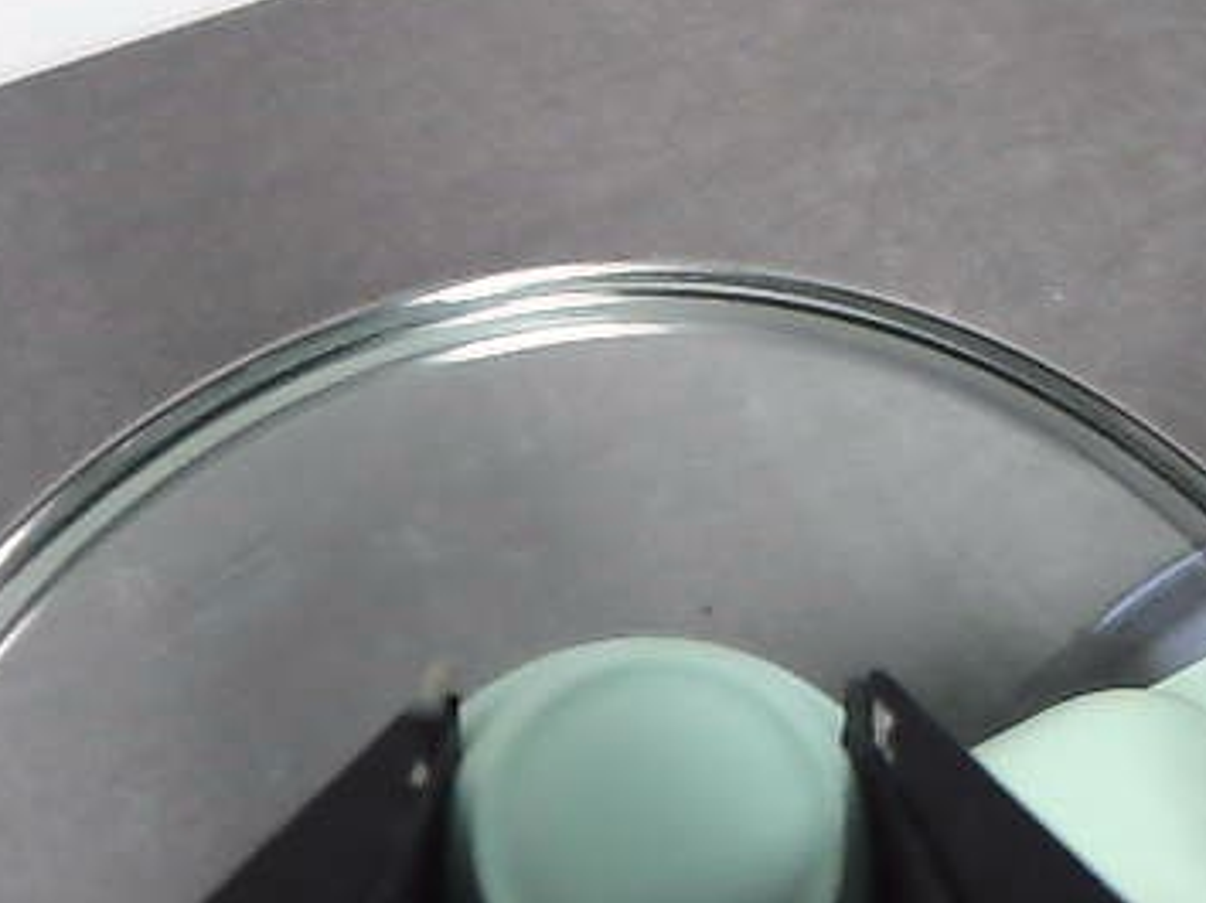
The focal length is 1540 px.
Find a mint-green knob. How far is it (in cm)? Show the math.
Position in the image: (655, 853)
Opposite edges: (451, 867), (863, 867)
Size in the image = 863 − 451 = 412 px
Real size ≈ 2.7 cm
Distance = focal length × real size / size in the image = 1540 × 2.7 / 412 = 10.1 cm
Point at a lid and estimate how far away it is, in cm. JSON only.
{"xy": [877, 529], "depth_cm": 38.3}
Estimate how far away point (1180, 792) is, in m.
0.311
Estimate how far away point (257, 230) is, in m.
0.503
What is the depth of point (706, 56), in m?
0.549
